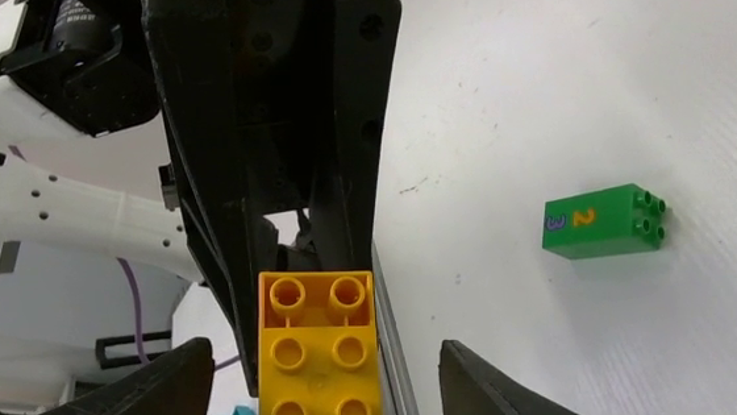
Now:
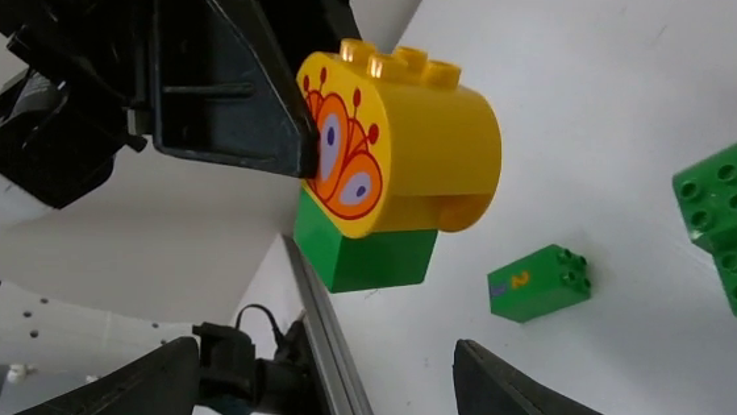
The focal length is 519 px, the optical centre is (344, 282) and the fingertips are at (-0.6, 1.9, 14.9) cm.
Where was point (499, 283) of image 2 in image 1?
[558, 216]
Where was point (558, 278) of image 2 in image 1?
[630, 225]
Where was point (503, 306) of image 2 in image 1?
[557, 242]
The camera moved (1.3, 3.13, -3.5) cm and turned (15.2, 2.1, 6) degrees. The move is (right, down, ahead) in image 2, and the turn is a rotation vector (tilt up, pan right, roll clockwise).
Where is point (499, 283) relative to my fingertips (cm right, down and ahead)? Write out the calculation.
In image 1: (558, 216)
Lens distortion: small
With the camera's turn undone = (558, 216) rotated by (-15.2, -2.1, -6) degrees = (535, 333)
Shift in y = 333 - 283 = 50 px
Pixels from centre = 333 - 282 = 51 px
Depth = (focal length × move down - pixels from centre × move ahead) / shift = (519 × 3.13 - 51 × (-3.5)) / 50 = (1624.47 - (-178.5)) / 50 = 1802.97 / 50 = 36.1 cm
Right of the camera = (x - centre x) × depth / focal length = (499 - 344) × 36.1 / 519 = 10.8 cm
Down from the camera = (y - centre y) × depth / focal length = (283 - 282) × 36.1 / 519 = 0.1 cm
Offset = (right, down, depth) - fingertips = (10.8, 0.1, 36.1) - (-0.6, 1.9, 14.9) = (11.4, -1.8, 21.2) cm
Between the fingers? no
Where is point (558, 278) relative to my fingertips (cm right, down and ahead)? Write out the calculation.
In image 1: (630, 225)
Lens distortion: small
With the camera's turn undone = (630, 225) rotated by (-15.2, -2.1, -6) degrees = (605, 335)
Shift in y = 335 - 278 = 57 px
Pixels from centre = 335 - 282 = 53 px
Depth = (focal length × move down - pixels from centre × move ahead) / shift = (519 × 3.13 - 53 × (-3.5)) / 57 = (1624.47 - (-185.5)) / 57 = 1809.97 / 57 = 31.8 cm
Right of the camera = (x - centre x) × depth / focal length = (558 - 344) × 31.8 / 519 = 13.1 cm
Down from the camera = (y - centre y) × depth / focal length = (278 - 282) × 31.8 / 519 = -0.2 cm
Offset = (right, down, depth) - fingertips = (13.1, -0.2, 31.8) - (-0.6, 1.9, 14.9) = (13.7, -2.1, 16.9) cm
Between the fingers? no
